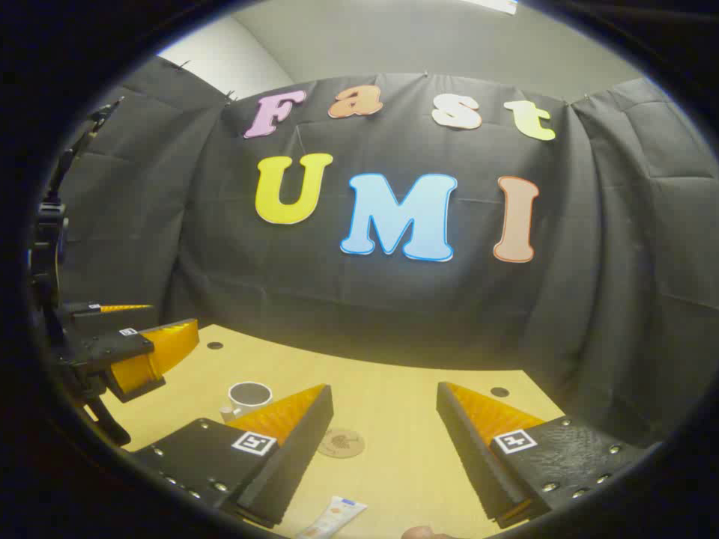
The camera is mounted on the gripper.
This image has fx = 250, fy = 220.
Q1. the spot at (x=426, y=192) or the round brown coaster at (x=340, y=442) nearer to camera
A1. the round brown coaster at (x=340, y=442)

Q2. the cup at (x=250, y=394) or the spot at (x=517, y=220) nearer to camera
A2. the cup at (x=250, y=394)

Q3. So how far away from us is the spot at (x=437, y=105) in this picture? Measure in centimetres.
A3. about 69.0 cm

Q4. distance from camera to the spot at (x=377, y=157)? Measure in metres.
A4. about 0.752 m

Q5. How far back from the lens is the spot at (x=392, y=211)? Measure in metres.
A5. about 0.733 m

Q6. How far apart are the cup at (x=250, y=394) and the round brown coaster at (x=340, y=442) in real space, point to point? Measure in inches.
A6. about 7.1 in

